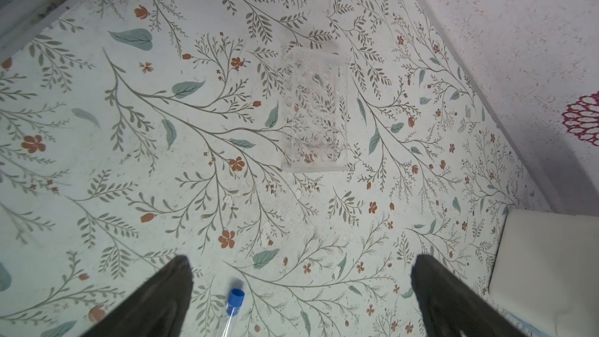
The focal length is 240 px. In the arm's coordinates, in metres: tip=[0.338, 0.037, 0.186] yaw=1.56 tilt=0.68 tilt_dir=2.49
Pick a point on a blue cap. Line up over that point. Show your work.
Blue cap: pixel (235, 299)
Where the gripper would land: (229, 194)
Offset right in the image ≈ 0.007 m
Offset up in the image ≈ -0.099 m
Image right, in the arm's axes = (cos(yaw), sin(yaw)) = (cos(1.56), sin(1.56)) = (0.011, 1.000)
Image up, in the arm's axes = (-sin(yaw), cos(yaw)) = (-1.000, 0.011)
Move = offset right × image right + offset up × image up = 0.007 × (0.011, 1.000) + (-0.099) × (-1.000, 0.011) = (0.099, 0.006) m
Target = tip + move = (0.338, 0.037) + (0.099, 0.006) = (0.437, 0.043) m
Distance to move = √(0.099² + 0.006²) = 0.099 m
Lined up before moving (within 0.02 m)? 0.099 ≥ 0.02, so no
